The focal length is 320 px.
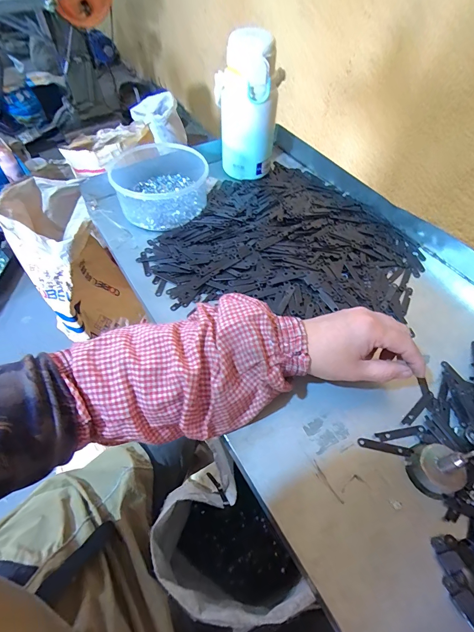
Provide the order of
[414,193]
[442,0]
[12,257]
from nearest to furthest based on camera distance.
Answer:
[442,0], [414,193], [12,257]

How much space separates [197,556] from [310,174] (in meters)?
0.75

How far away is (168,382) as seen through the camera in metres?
0.29

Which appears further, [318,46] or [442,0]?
[318,46]

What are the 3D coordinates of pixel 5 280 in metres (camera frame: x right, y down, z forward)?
(-1.098, -0.165, 1.506)

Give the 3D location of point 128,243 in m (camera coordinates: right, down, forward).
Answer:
(-0.167, -0.111, 0.491)

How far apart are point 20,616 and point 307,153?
0.72 m

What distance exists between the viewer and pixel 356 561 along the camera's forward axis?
25.5cm

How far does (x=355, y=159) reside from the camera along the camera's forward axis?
1.38 meters

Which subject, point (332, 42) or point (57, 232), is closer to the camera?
point (57, 232)

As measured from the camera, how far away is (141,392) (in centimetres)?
28.6

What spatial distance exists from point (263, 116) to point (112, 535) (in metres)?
0.66

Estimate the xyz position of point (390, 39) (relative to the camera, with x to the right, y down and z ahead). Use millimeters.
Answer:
(527, -947, 1114)

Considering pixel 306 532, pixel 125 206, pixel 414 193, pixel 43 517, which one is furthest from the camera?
pixel 414 193

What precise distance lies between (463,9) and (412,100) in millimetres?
244

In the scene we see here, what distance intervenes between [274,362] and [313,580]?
178 mm

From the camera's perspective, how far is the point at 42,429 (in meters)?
0.25

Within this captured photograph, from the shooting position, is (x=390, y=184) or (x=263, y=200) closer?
(x=263, y=200)

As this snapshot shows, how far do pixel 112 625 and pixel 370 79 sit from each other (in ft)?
5.46

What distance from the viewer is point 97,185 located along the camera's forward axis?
535 mm

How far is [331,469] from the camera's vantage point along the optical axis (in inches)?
11.73

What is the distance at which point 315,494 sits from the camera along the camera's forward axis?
28.5 cm

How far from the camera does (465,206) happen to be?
1093mm
